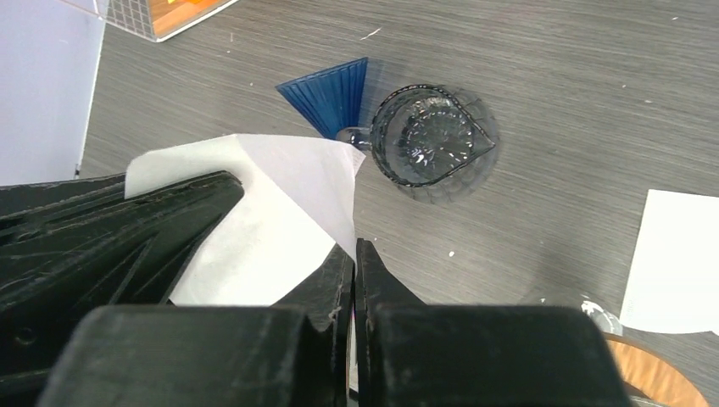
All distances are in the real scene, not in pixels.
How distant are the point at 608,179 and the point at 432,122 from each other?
6.15 inches

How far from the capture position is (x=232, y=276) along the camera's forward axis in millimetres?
158

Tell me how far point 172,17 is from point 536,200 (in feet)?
1.62

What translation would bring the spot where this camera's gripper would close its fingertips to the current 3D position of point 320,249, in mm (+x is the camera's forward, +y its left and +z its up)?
(8, 15, -2)

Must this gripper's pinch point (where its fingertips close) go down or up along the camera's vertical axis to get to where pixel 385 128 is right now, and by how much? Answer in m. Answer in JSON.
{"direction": "up", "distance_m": 0.081}

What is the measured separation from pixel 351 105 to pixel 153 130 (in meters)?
0.33

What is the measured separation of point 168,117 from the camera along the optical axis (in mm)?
501

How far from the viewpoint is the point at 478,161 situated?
1.124 feet

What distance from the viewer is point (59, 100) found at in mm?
581

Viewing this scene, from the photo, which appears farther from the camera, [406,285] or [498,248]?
[406,285]

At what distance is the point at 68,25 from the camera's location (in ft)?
1.82

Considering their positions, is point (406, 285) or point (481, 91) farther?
point (406, 285)

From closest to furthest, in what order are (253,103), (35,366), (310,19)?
1. (35,366)
2. (310,19)
3. (253,103)

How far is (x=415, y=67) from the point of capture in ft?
1.20

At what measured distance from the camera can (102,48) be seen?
0.55m

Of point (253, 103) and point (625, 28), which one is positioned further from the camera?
point (253, 103)

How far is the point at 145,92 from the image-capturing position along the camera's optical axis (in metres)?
0.52

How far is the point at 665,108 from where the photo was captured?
0.29 m

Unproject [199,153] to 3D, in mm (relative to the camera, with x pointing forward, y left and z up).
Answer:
(134, 60, 19)

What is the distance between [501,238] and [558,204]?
57mm

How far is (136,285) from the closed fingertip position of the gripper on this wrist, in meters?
0.08

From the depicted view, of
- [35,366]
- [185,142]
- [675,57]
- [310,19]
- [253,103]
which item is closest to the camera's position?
[35,366]

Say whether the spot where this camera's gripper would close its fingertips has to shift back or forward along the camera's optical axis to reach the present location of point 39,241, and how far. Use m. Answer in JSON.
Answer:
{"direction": "back", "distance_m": 0.048}

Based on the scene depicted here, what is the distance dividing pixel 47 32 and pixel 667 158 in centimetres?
78.1

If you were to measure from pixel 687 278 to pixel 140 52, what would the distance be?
0.68m

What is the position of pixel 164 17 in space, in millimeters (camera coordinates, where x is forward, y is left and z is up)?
(479, 260, 247)

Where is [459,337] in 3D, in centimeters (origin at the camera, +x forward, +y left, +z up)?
(3.3, -0.9, -1.2)
